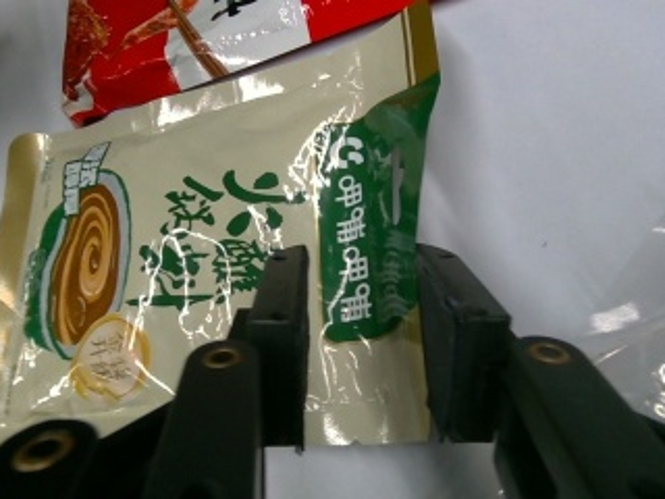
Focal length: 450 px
Which sits closer to the camera, the surface at (x=98, y=391) or the surface at (x=420, y=337), in this frame? -> surface at (x=420, y=337)
Check if the surface at (x=3, y=360) is closer to camera than the surface at (x=622, y=310). -> No.
depth from camera for the surface at (x=183, y=248)
(Unit: millimeters) Just the number. -> 145
How far is the surface at (x=356, y=161) from me, looking through this camera (millimeters)? Just the number. -> 146
How far back from the lens is the surface at (x=256, y=144) (millimeters)? Just the number. -> 162
